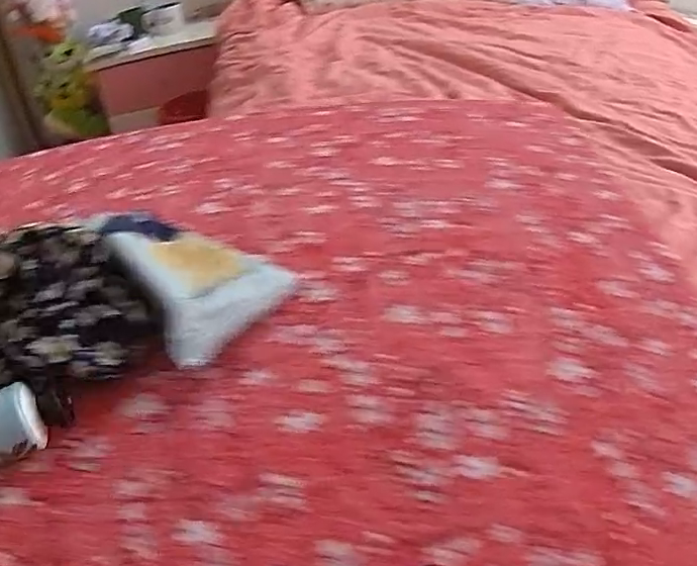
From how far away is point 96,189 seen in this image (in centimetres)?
33.6

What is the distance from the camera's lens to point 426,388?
0.635ft

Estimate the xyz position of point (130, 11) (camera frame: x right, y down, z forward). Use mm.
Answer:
(-673, -944, 1866)

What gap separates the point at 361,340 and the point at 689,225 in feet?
2.333

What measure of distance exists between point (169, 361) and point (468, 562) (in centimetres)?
12.3

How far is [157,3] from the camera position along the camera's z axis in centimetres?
193.7

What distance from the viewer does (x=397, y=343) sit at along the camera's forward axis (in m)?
0.212

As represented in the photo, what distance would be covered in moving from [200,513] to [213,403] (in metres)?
0.042

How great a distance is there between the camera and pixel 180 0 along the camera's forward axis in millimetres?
1946

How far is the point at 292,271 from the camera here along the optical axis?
9.82 inches

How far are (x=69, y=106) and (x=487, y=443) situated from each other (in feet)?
6.975

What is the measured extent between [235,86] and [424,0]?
0.779 m

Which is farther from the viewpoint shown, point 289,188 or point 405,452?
point 289,188

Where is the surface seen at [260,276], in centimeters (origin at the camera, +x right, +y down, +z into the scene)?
(-3.2, -0.3, 22.4)

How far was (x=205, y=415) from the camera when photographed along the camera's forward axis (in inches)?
7.44

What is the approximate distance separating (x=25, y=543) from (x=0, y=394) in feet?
0.154

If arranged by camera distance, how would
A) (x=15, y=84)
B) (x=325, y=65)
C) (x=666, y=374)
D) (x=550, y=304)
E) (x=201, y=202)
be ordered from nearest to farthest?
(x=666, y=374), (x=550, y=304), (x=201, y=202), (x=325, y=65), (x=15, y=84)

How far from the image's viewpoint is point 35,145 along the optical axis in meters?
2.141

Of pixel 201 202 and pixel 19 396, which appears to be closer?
pixel 19 396

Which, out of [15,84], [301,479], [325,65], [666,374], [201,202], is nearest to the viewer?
[301,479]

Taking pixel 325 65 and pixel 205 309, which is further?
pixel 325 65

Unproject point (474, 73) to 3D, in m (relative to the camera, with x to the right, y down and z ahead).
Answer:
(0.267, -0.444, 1.238)

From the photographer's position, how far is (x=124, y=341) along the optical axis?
0.634ft
